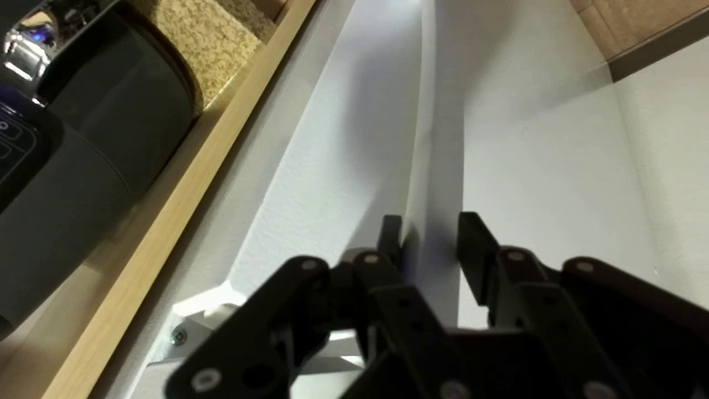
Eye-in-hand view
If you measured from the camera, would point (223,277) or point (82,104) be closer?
point (223,277)

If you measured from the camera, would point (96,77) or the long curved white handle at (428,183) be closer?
long curved white handle at (428,183)

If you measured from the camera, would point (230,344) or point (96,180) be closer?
point (230,344)

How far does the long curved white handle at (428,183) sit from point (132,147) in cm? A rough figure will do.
35

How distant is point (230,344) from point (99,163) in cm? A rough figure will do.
36

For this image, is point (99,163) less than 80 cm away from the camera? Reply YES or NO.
YES.

